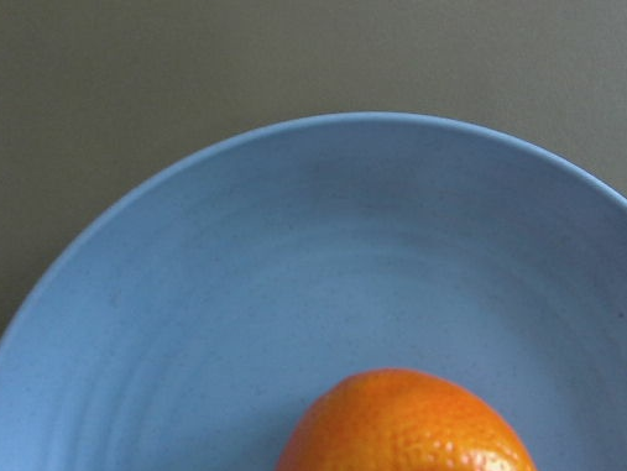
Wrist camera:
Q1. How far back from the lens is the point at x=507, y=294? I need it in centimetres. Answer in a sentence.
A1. The point at x=507, y=294 sits 18.2 cm from the camera.

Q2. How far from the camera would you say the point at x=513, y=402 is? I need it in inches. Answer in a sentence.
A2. The camera is separated from the point at x=513, y=402 by 7.2 in.

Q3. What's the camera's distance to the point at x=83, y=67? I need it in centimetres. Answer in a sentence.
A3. The depth of the point at x=83, y=67 is 20.0 cm.

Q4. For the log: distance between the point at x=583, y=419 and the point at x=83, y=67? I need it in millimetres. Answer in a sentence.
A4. The point at x=583, y=419 and the point at x=83, y=67 are 203 mm apart.

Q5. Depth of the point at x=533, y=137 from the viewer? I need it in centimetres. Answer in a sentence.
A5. The point at x=533, y=137 appears at a camera distance of 19.4 cm.

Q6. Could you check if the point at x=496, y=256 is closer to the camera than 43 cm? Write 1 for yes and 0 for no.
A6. 1

